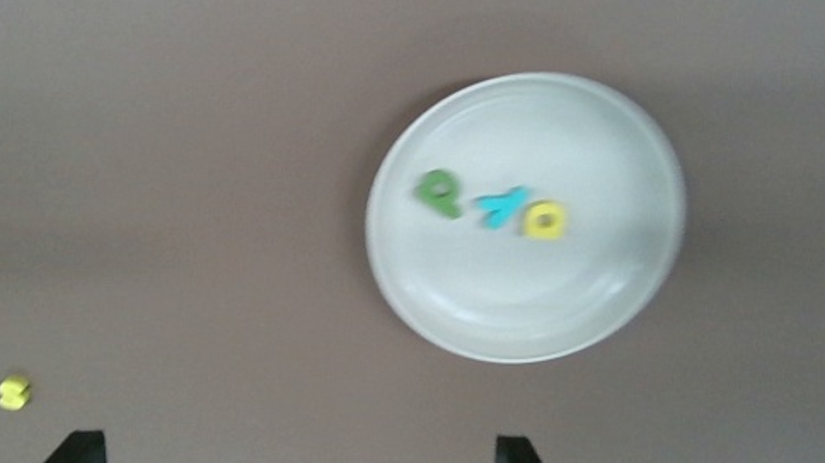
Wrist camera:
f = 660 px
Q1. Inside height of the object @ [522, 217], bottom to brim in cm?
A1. 2.1 centimeters

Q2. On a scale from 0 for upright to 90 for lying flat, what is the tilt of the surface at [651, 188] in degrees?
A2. 56°

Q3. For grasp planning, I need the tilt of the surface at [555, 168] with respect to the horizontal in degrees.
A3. 1°

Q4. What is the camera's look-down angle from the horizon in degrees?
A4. 69°

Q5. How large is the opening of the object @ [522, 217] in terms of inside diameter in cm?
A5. 18.9 centimeters

